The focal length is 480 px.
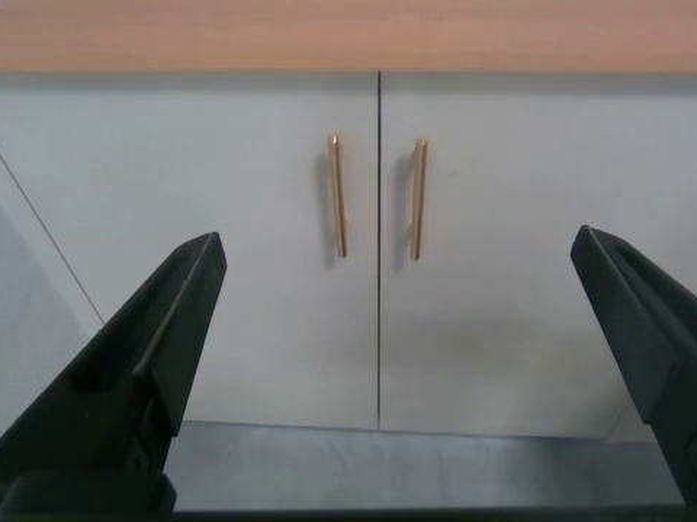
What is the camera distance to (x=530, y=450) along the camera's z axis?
0.882 metres

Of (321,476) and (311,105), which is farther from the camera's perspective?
(321,476)

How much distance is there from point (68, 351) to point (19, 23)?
0.395 m

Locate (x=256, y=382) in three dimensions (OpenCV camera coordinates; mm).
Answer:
(-143, 190, 736)

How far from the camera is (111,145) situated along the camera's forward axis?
43.3cm

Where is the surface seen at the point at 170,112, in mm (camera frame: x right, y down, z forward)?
(-151, -127, 406)

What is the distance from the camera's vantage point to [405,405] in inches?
30.61

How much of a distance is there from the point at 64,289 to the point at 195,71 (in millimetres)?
362

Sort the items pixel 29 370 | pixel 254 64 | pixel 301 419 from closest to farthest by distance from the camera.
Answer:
pixel 254 64 < pixel 29 370 < pixel 301 419

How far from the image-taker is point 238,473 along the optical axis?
87.3 centimetres

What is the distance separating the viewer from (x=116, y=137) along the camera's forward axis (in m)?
0.427

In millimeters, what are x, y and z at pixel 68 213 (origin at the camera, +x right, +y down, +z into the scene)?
(-291, -49, 497)

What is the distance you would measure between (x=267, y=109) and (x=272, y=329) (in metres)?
0.322

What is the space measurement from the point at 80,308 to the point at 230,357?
0.205m

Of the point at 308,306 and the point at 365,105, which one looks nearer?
the point at 365,105

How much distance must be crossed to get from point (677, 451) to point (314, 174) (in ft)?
1.291

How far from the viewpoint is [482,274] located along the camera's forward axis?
53.5 centimetres

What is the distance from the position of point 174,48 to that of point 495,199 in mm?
312

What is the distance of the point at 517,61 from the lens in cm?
35.0

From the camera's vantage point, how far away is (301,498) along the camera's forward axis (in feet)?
2.754

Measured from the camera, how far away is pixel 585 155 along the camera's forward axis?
415 mm

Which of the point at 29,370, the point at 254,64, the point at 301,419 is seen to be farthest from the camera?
the point at 301,419

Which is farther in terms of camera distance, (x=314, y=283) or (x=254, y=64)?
(x=314, y=283)
